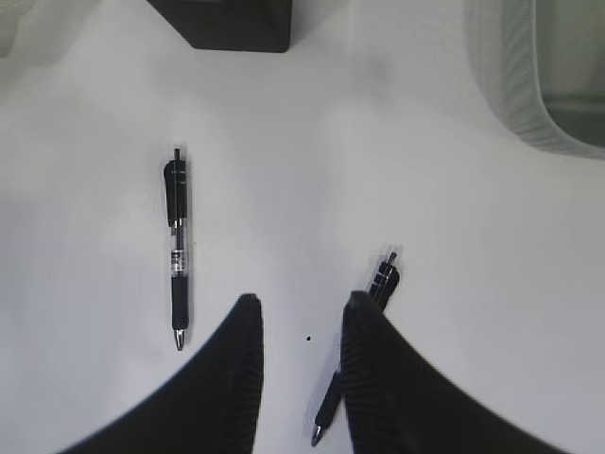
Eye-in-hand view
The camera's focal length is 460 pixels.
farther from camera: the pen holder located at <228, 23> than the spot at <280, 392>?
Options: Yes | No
No
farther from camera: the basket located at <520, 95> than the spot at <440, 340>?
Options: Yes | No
No
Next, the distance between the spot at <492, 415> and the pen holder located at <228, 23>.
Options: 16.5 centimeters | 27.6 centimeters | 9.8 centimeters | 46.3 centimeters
27.6 centimeters
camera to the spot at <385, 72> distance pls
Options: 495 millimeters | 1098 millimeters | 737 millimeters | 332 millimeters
332 millimeters
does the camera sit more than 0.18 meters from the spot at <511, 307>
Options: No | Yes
Yes
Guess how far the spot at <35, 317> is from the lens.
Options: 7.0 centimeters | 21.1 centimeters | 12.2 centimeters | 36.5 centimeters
36.5 centimeters
